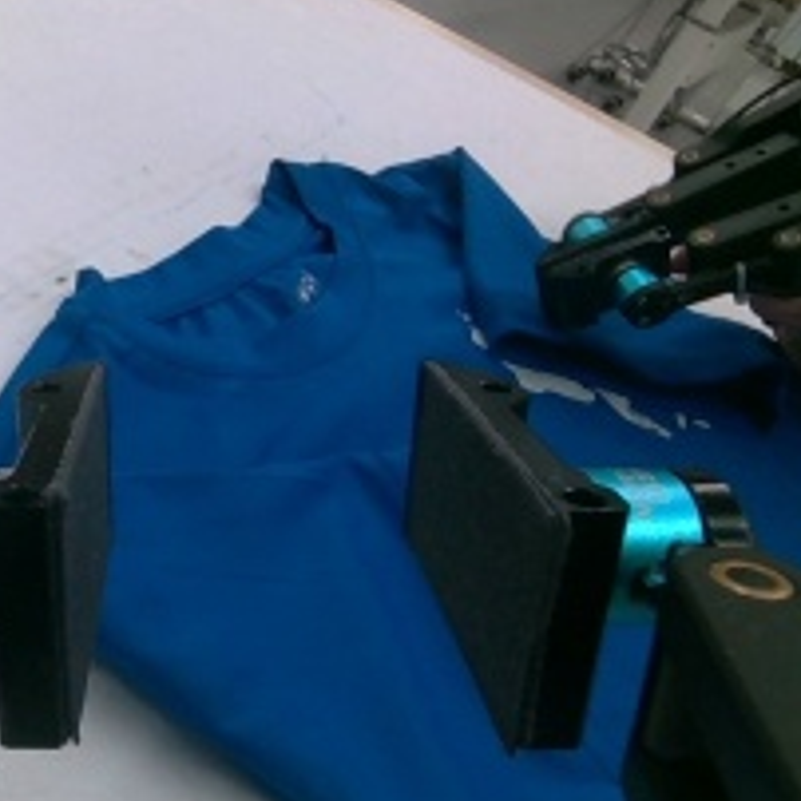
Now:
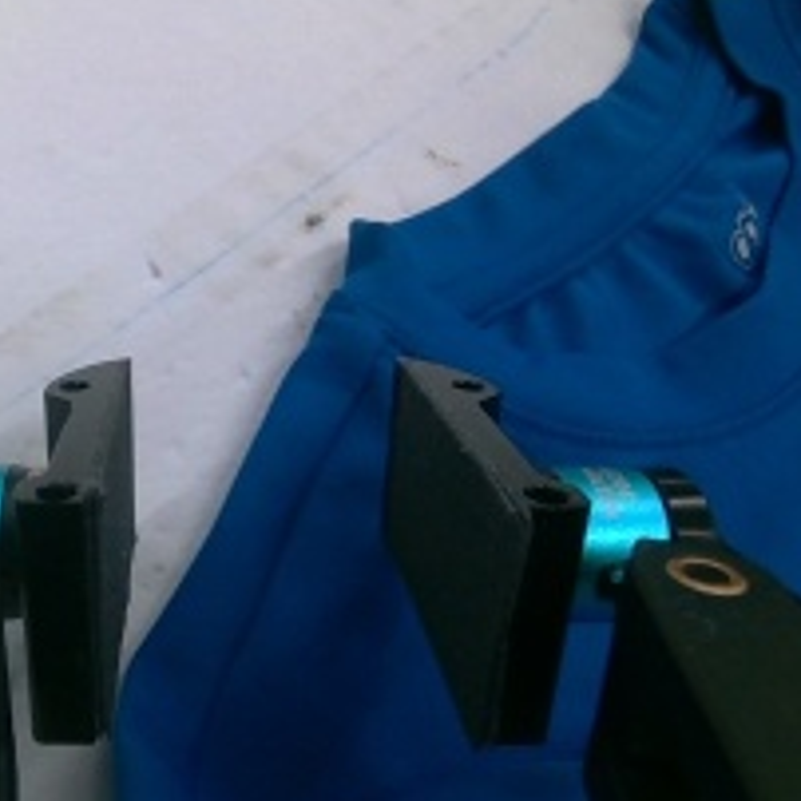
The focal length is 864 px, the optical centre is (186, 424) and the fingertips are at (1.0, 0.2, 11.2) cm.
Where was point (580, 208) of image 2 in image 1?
[213, 275]
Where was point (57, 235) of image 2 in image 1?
out of view
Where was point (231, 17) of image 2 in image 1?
[18, 184]
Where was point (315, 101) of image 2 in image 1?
[65, 225]
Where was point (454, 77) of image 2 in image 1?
[147, 217]
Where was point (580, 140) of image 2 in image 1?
[214, 246]
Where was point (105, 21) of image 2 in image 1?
out of view
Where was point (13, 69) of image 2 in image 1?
out of view
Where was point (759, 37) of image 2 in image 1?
[324, 201]
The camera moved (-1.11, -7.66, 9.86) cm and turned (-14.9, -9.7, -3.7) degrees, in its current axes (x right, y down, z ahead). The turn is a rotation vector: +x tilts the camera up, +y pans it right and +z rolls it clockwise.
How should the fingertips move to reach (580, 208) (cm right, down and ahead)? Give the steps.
Match in image 1: (213, 275)
Lens distortion: small
With the camera's turn undone = (213, 275) rotated by (14.9, 9.7, 3.7) degrees = (390, 28)
Parallax in x = 390 - 580 = -190 px
Pixels from centre = 390 - 186 = 204 px
Depth = (focal length * move right - pixels from centre * move ahead) / parallax = (864 * (-1.11) - 204 * 9.86) / (-190) = (-959.04 - 2011.44) / (-190) = -2970.48 / (-190) = 15.6 cm
Right of the camera = (x - centre x) * depth / focal length = (580 - 186) * 15.6 / 864 = 7.1 cm
Down from the camera = (y - centre y) * depth / focal length = (208 - 424) * 15.6 / 864 = -3.9 cm
Offset = (right, down, depth) - fingertips = (7.1, -3.9, 15.6) - (1.0, 0.2, 11.2) = (6.1, -4.1, 4.4) cm
Is that point where the fingertips would close? no
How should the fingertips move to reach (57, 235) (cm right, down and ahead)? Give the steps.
Match in image 1: out of view, so can't triangulate
Depth by eye ≈ 13.2 cm
Right of the camera = (x - centre x) * depth / focal length = (57 - 186) * 13.2 / 864 = -2.0 cm
Down from the camera = (y - centre y) * depth / focal length = (235 - 424) * 13.2 / 864 = -2.9 cm
Offset = (right, down, depth) - fingertips = (-2.0, -2.9, 13.2) - (1.0, 0.2, 11.2) = (-3.0, -3.1, 2.0) cm
Is that point where the fingertips would close? no
